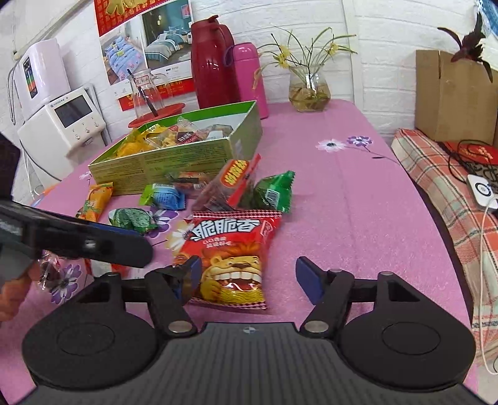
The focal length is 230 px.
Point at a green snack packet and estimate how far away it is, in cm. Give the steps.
Pixel: (272, 193)
Edge pixels: (255, 187), (291, 192)
Span in pixels = √((291 - 255)² + (192 - 187)²) = 36 px
True span ≈ 3.6 cm
Distance from the camera = focal length × true span / span in pixels = 230 × 3.6 / 36 = 23.0 cm
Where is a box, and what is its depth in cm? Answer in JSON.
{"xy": [130, 173], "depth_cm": 31.9}
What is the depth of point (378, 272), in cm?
16.1
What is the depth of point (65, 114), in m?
0.605
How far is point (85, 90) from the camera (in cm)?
69.1
